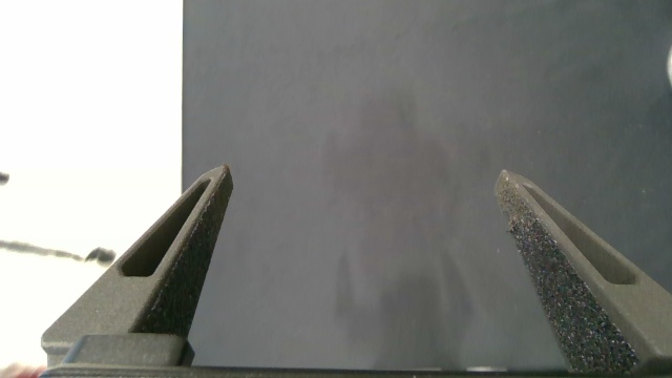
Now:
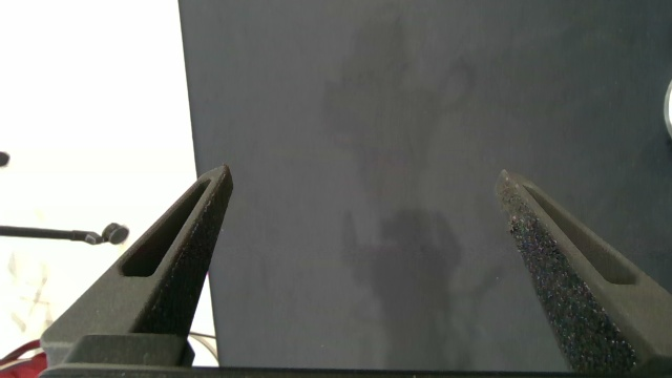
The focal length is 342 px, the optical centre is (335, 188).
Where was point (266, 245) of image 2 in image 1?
[244, 217]
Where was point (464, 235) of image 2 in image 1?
[461, 204]
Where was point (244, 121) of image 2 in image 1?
[232, 91]
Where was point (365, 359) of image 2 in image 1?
[348, 349]
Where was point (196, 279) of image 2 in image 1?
on the gripper
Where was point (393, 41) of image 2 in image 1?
[385, 14]
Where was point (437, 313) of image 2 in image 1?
[431, 292]
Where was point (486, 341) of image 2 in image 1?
[489, 326]
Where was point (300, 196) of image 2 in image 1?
[285, 165]
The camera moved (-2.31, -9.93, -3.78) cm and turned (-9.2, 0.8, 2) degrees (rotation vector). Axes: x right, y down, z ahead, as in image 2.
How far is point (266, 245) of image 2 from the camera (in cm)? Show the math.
Match in image 1: (244, 217)
Lens distortion: small
Without the rotation = (244, 217) rotated by (9.2, -0.8, -2) degrees = (239, 165)
Shift in y = 165 - 245 = -80 px
Pixels from centre = 165 - 188 = -23 px
Depth = (focal length * move down - pixels from centre * move ahead) / shift = (342 * (-9.93) - (-23) * (-3.78)) / (-80) = (-3396.06 - 86.94) / (-80) = -3483 / (-80) = 43.5 cm
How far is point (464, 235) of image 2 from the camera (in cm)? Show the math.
Match in image 1: (461, 204)
Lens distortion: small
Without the rotation = (461, 204) rotated by (9.2, -0.8, -2) degrees = (456, 145)
Shift in y = 145 - 235 = -90 px
Pixels from centre = 145 - 188 = -43 px
Depth = (focal length * move down - pixels from centre * move ahead) / shift = (342 * (-9.93) - (-43) * (-3.78)) / (-90) = (-3396.06 - 162.54) / (-90) = -3558.6 / (-90) = 39.5 cm
